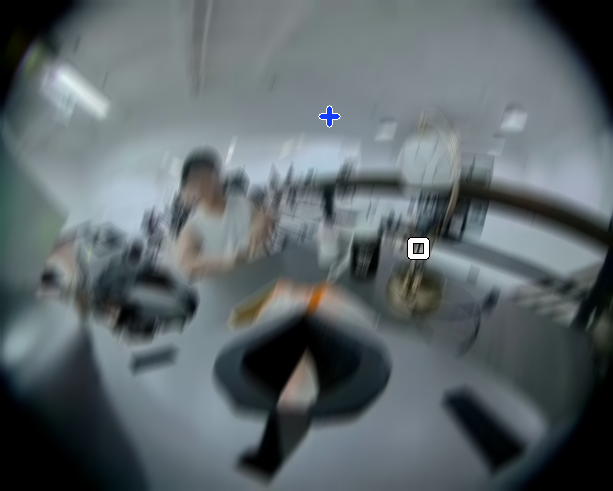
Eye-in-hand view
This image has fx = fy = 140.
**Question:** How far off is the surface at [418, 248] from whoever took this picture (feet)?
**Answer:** 0.9 ft.

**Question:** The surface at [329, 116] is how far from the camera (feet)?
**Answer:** 10.1 ft.

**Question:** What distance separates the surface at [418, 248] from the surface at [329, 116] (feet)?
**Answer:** 14.1 ft.

